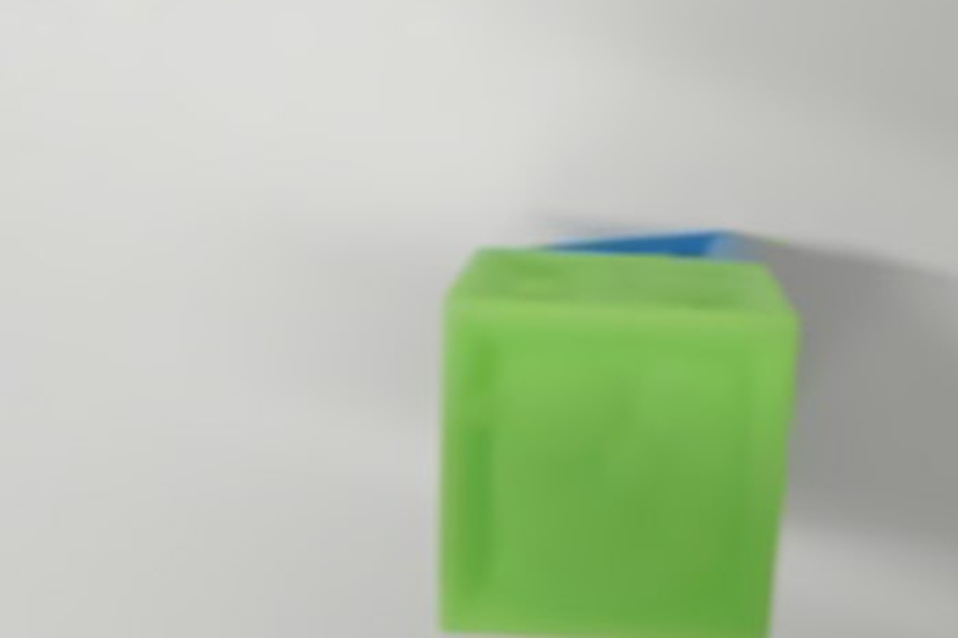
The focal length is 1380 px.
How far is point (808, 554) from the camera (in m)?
0.328
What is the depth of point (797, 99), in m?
0.298
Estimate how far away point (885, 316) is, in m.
0.312
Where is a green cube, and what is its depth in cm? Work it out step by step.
Position in the image: (617, 387)
Edge pixels: (443, 438), (787, 455)
Apparent size = √((787 − 443)² + (455 − 438)²) = 344 px
Real size ≈ 5.2 cm
Distance from the camera = focal length × real size ÷ apparent size = 1380 × 5.2 ÷ 344 = 20.9 cm
